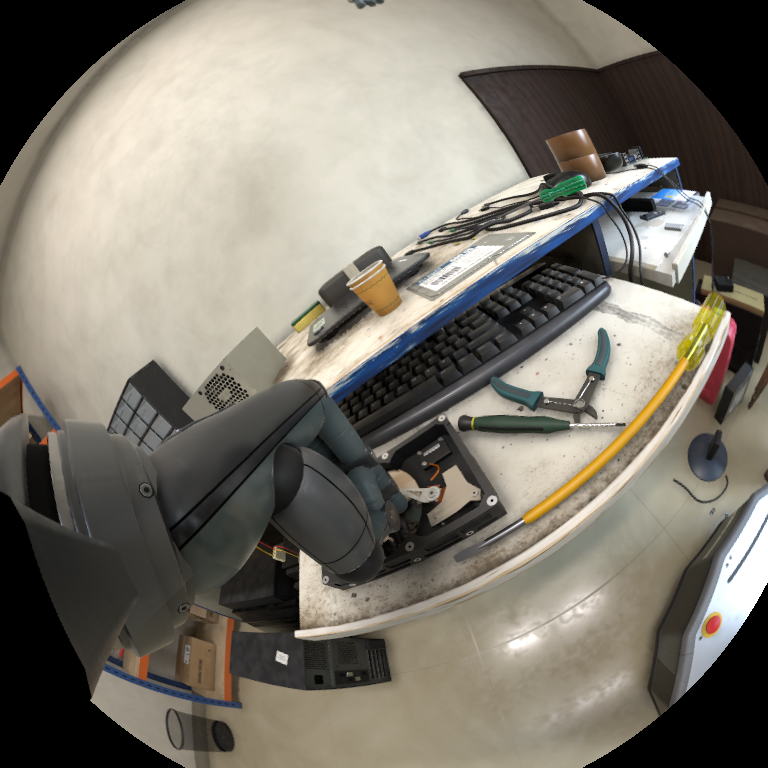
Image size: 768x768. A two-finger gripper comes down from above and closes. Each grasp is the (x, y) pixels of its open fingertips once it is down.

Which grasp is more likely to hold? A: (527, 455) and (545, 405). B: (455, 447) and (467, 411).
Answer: A

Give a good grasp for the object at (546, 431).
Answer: [[512, 444], [521, 413]]

